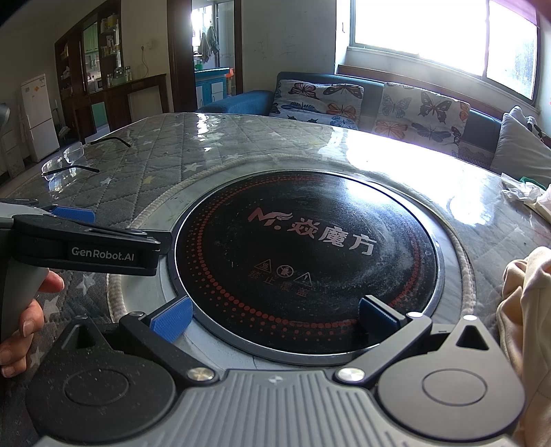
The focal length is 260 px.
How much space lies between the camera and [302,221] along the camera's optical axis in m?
0.224

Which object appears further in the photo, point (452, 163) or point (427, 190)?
point (452, 163)

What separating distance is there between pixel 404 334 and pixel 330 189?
21.6 centimetres

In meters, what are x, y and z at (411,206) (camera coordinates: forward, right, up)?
(0.247, 0.146, 0.034)

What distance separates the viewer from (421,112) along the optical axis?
1278 mm

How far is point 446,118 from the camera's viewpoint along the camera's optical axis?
122.2 cm

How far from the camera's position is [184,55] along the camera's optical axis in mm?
2005

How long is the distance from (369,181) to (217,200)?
0.177 m

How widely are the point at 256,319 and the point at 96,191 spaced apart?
27.9cm

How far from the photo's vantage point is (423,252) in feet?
0.629

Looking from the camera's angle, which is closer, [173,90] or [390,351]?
[390,351]

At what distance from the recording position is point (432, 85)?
58.55 inches

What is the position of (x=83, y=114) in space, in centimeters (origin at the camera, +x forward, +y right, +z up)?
(278.9, -296.7, 192.2)

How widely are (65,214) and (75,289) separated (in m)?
0.075

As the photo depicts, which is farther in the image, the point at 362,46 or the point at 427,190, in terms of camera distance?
the point at 362,46

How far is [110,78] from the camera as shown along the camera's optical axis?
194.9cm

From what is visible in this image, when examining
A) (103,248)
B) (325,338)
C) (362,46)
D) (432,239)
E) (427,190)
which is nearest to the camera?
(103,248)

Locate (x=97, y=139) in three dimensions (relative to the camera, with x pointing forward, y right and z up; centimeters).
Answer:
(48.6, -43.7, 24.3)

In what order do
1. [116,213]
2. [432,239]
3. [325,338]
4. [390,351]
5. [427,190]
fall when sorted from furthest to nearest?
[427,190]
[116,213]
[432,239]
[325,338]
[390,351]

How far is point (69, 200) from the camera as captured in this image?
0.261 metres

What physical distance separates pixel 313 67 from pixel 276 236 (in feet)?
6.271

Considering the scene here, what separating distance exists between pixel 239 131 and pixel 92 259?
0.392 metres

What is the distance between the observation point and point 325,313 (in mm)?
151
